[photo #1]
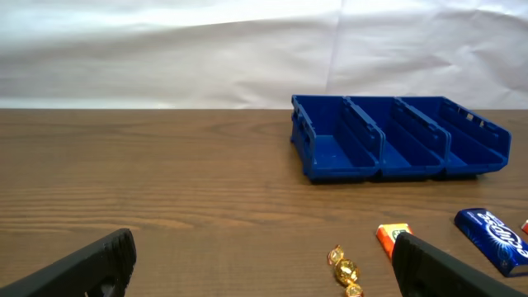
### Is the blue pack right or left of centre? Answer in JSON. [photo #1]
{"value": "right"}

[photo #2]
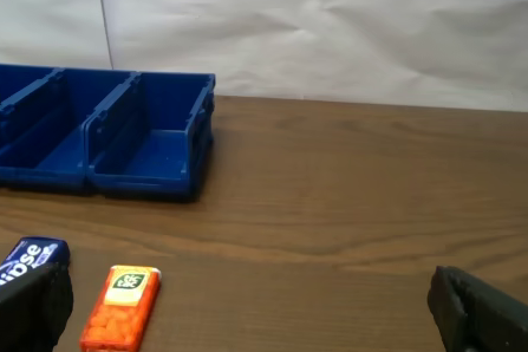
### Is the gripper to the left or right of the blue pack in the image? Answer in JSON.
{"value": "right"}

